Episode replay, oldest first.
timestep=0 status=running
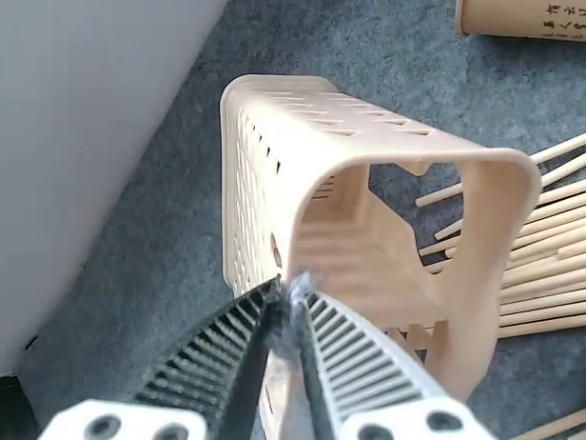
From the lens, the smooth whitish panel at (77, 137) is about 381 mm away.
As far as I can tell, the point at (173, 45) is 375 mm from the camera.
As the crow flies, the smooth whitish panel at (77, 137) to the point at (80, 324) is 224 mm.
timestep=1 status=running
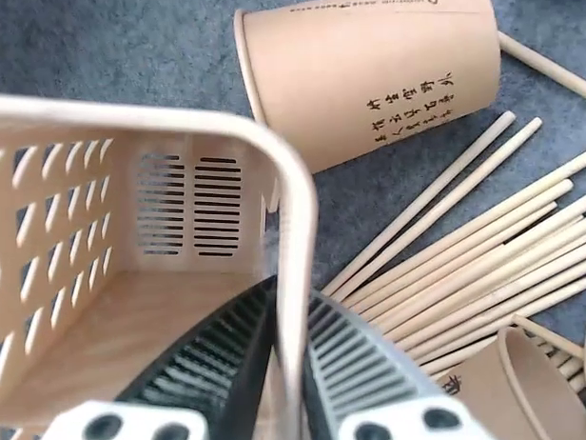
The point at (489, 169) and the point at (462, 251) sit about 41 mm from each other.
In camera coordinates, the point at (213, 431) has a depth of 77 mm.
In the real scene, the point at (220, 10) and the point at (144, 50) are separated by 49 mm, point to point.
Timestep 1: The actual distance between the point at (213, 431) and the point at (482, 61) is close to 138 mm.
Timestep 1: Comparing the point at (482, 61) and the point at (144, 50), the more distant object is the point at (144, 50).
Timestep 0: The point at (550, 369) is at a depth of 234 mm.
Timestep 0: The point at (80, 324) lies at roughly 488 mm from the camera.
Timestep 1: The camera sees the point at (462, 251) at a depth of 208 mm.
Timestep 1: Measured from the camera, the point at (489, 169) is 198 mm away.
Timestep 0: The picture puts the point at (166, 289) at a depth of 409 mm.
